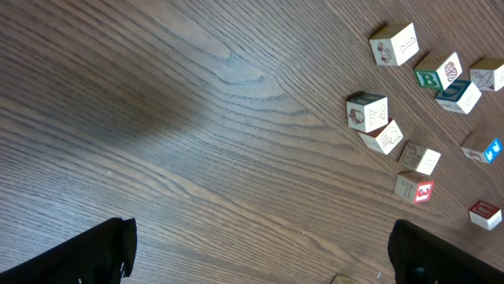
[request] Teleop check — nudging the hand 100 mm forward, would it still be short of the pale cube @ (438, 69)? True or false?
[reply] true
[request] Left of the end effector or right of it, where's the pale cube @ (438, 69)?
[reply] My answer: right.
[request] Looking through the gripper camera, what's the vertical distance between the gripper's aim line and the pale cube @ (438, 69) in millimeters?
[reply] About 21 mm up.
